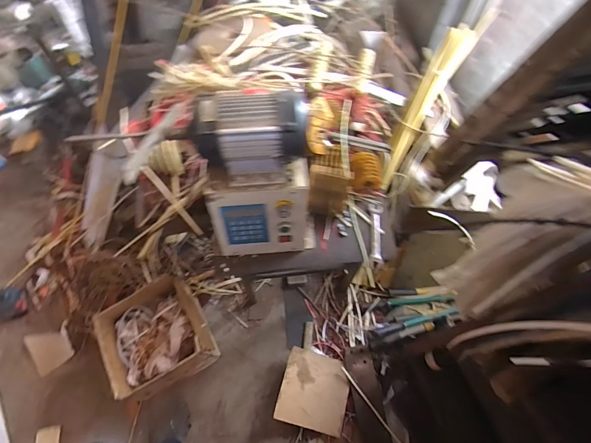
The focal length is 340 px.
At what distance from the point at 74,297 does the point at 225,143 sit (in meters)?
1.177

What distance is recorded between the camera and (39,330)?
4.454 feet

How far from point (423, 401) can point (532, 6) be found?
1.420 meters

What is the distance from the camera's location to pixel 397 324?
4.020ft

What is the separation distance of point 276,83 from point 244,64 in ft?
0.664

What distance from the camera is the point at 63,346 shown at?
4.210 feet

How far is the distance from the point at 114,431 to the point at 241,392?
0.447m

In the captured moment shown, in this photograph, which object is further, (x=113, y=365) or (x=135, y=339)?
(x=135, y=339)

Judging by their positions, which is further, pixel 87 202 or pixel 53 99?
pixel 53 99

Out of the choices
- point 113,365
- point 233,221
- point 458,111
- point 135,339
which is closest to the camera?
point 233,221

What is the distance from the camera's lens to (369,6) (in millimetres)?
1412

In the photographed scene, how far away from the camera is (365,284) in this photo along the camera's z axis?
52.59 inches

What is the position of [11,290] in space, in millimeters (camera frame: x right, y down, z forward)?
(-1116, 271, 1339)

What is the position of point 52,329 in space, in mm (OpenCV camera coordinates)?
(-968, 430, 1357)

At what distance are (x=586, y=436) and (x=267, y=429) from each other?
0.919m

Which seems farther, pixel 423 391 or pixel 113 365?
pixel 423 391

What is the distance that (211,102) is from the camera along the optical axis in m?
0.625

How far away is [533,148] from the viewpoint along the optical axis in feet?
2.033

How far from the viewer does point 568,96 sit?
0.587m

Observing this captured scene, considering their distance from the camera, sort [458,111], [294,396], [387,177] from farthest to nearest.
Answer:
[458,111]
[387,177]
[294,396]

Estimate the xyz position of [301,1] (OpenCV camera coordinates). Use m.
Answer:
(0.024, -0.865, 1.340)

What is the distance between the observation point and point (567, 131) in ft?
1.834

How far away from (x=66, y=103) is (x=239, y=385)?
1.528 metres
